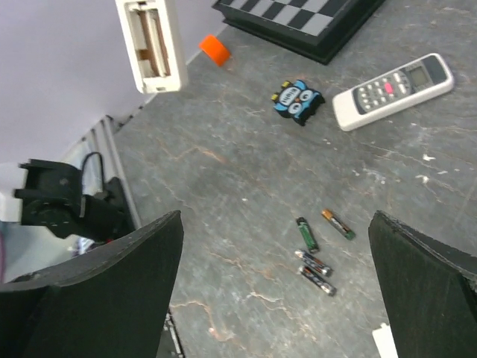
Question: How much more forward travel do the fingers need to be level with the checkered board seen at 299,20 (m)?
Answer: 0.405 m

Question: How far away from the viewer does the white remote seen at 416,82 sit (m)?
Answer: 0.364 m

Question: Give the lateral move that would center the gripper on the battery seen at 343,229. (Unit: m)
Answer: right by 0.068 m

